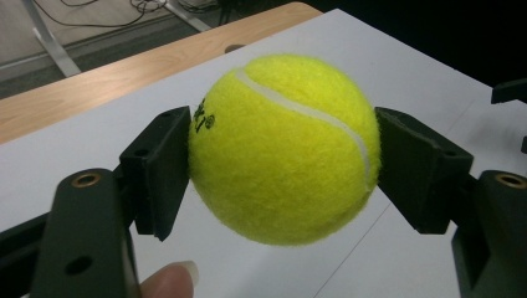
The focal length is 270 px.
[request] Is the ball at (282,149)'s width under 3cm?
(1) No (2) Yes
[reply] 1
